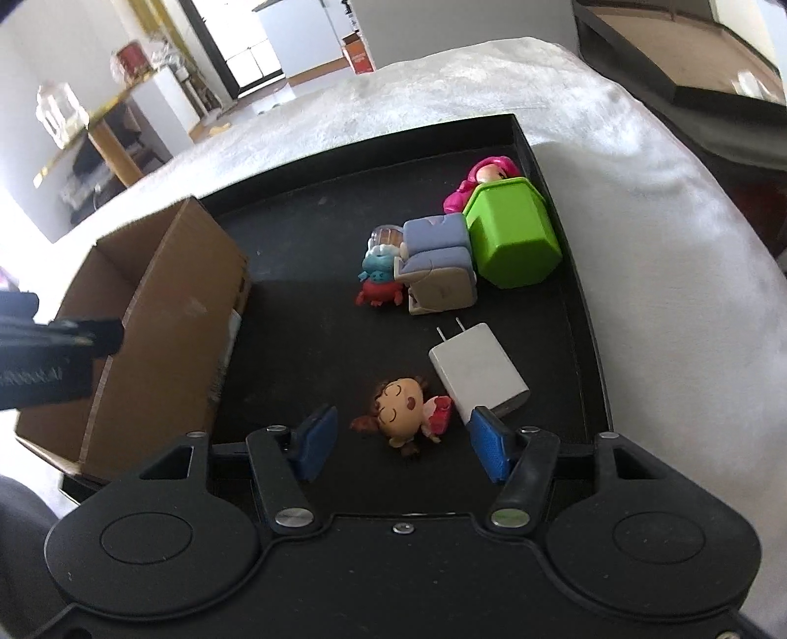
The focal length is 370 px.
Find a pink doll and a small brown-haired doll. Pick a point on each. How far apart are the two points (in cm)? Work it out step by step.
Pink doll: at (498, 167), depth ~ 22.3 cm
Small brown-haired doll: at (397, 413), depth ~ 16.0 cm
Gap in the image plane ~ 15.8 cm
Depth gap = 22.3 - 16.0 = 6.3 cm
Straight-line distance = sqrt(gap in the image plane**2 + depth gap**2) = sqrt(15.8**2 + 6.3**2) = 17.0 cm
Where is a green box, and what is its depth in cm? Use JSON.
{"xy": [512, 234], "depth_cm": 17.8}
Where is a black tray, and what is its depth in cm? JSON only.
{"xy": [304, 218], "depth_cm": 30.0}
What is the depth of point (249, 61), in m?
2.25
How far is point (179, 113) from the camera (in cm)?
203.7
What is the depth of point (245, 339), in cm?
24.5
